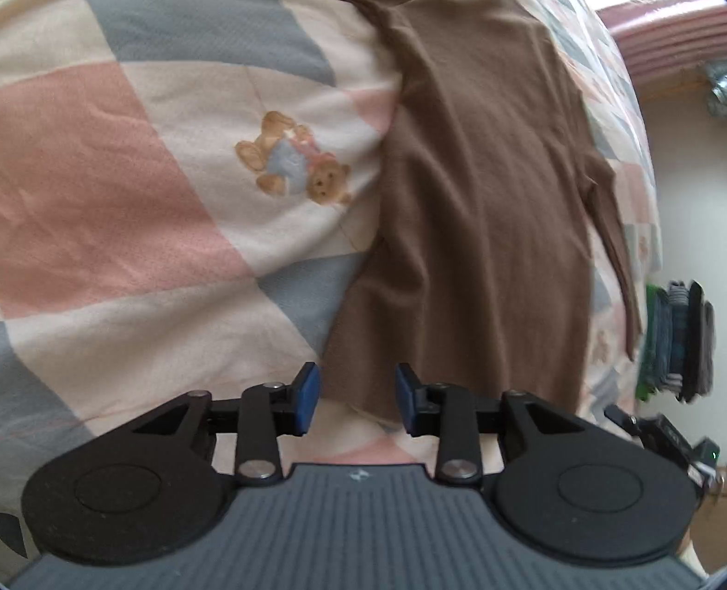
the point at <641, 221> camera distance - 21.6 inches.
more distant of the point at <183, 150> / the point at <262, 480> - The point at <183, 150>.
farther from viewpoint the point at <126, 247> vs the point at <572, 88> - The point at <572, 88>.
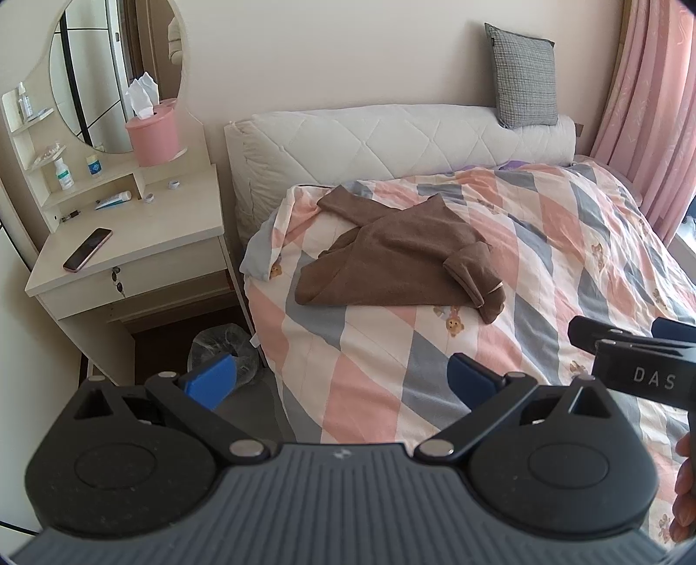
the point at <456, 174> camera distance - 33.9 inches.
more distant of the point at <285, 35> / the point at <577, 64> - The point at <577, 64>.
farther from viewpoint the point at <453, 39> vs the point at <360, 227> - The point at <453, 39>.
